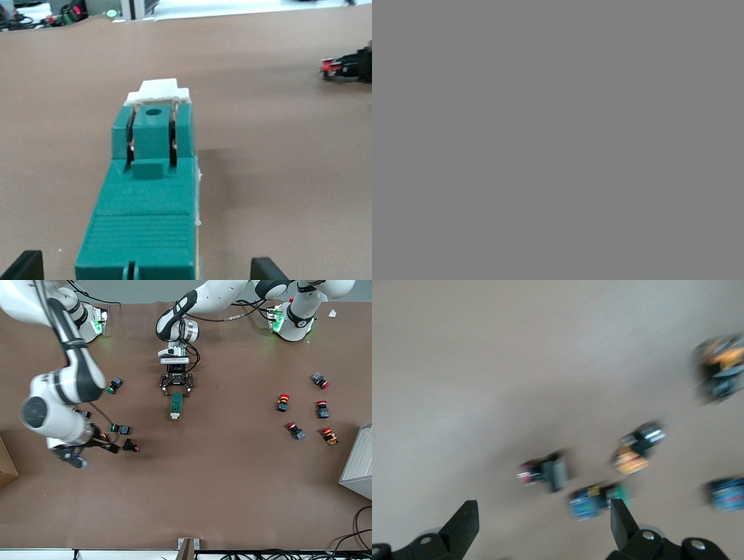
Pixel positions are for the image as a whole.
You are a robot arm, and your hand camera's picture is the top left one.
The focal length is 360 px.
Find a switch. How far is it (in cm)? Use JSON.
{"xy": [142, 226], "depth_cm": 13.9}
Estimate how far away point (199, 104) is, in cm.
31.9
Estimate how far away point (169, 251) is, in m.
0.128
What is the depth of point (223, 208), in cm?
19.3
